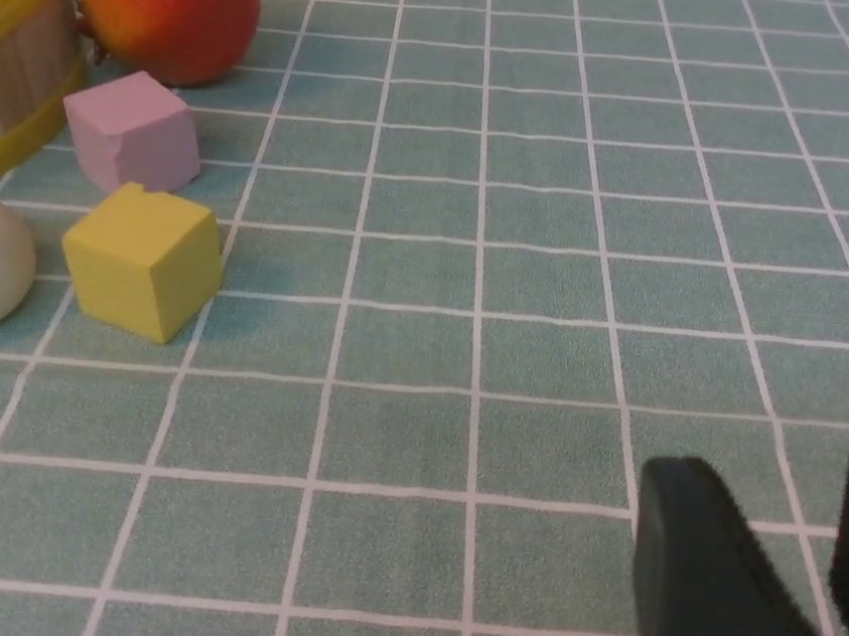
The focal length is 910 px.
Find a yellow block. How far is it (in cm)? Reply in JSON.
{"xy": [141, 246], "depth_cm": 29.1}
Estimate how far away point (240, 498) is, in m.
0.265
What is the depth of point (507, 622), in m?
0.242
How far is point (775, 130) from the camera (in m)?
0.424
